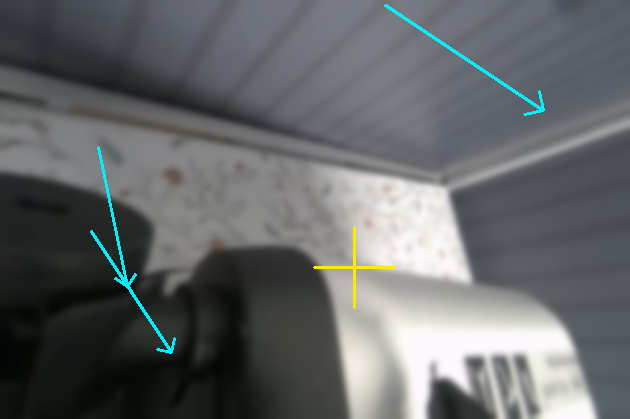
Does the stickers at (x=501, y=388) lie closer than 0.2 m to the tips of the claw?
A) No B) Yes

B)

